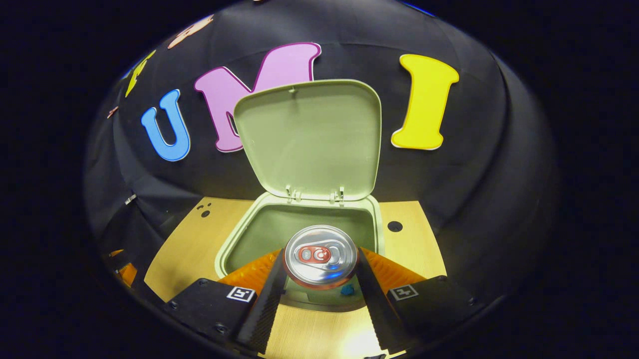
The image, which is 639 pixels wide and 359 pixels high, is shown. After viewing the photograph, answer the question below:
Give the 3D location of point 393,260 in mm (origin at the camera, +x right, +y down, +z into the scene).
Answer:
(212, 242, 377)

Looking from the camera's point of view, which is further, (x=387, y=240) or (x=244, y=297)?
(x=387, y=240)

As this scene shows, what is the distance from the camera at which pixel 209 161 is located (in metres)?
0.466

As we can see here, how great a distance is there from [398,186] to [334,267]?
449mm

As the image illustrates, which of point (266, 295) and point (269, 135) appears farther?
point (269, 135)

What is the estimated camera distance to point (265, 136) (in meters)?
0.200

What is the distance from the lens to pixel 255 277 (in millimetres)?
84

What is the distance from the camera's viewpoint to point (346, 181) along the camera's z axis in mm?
228

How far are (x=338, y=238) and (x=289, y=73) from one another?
0.347m

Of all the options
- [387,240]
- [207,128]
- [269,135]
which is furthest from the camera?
[387,240]

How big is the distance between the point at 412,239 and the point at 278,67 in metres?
0.640

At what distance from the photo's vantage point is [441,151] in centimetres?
34.2

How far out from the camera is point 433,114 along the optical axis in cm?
26.7

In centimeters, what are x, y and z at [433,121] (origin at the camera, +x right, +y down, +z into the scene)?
(27.3, -17.4, 28.1)

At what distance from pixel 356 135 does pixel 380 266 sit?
0.507ft

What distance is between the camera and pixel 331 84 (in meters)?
0.136

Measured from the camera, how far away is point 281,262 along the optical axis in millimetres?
115

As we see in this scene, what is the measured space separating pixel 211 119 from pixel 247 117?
0.277 m

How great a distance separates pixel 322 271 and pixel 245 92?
0.405 m

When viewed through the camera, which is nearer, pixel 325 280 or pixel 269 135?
pixel 325 280

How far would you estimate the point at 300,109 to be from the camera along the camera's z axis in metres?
0.166

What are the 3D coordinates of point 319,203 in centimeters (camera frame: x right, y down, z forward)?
(0.1, 3.3, 26.2)

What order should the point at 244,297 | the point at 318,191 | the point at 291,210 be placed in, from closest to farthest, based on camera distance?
the point at 244,297 < the point at 318,191 < the point at 291,210
